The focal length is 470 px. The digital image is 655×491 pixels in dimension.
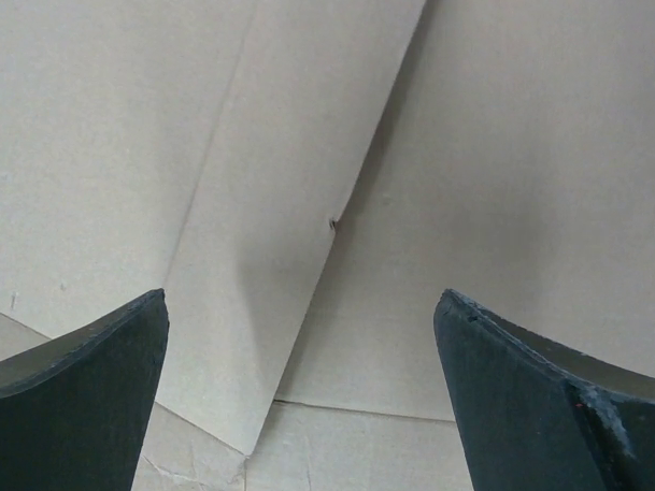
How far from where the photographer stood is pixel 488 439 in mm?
107

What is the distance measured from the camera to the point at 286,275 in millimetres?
188

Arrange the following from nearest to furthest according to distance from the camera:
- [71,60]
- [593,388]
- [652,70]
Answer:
[593,388]
[652,70]
[71,60]

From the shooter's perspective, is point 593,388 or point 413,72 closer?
point 593,388

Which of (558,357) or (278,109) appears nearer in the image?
(558,357)

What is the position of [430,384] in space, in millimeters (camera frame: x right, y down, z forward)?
(39, 53, 179)

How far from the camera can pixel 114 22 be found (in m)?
0.19

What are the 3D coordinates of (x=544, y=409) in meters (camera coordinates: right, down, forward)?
(0.038, 0.029, 0.083)

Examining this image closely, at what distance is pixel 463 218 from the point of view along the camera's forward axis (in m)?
0.17

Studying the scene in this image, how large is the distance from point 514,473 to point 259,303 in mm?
118

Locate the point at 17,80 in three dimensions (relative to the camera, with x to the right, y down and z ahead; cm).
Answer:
(-13.8, -7.4, 19.9)

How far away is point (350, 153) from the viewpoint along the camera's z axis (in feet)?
0.59

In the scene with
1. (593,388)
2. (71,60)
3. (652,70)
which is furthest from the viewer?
(71,60)

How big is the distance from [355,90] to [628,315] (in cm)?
12.6

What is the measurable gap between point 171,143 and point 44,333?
10.9 centimetres

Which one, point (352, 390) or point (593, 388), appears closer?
point (593, 388)

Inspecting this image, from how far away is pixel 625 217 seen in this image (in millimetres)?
164

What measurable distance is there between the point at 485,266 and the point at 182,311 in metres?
0.12

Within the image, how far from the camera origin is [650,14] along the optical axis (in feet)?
0.52

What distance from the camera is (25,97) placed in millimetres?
199

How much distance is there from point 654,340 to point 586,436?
0.388 ft

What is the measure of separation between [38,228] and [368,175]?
0.492 feet

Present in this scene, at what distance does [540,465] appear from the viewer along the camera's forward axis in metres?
0.08
